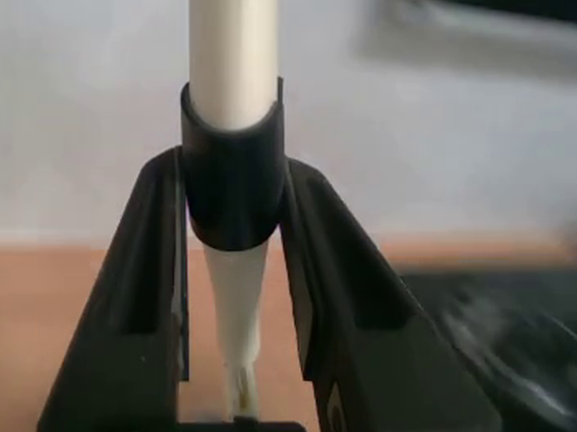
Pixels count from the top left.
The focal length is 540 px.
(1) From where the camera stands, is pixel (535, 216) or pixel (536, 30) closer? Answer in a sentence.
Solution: The nearer to the camera, of pixel (535, 216) and pixel (536, 30), is pixel (536, 30).
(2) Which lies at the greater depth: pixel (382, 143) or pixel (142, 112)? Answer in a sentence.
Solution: Comparing pixel (142, 112) and pixel (382, 143), the more distant object is pixel (382, 143).
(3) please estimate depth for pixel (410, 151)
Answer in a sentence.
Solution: Pixel (410, 151) has a depth from the camera of 87.6cm.
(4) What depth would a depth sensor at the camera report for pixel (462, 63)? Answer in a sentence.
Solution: The camera sees pixel (462, 63) at a depth of 80.5cm.
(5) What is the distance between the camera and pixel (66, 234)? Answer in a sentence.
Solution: Seen from the camera, pixel (66, 234) lies at a depth of 70.8cm.
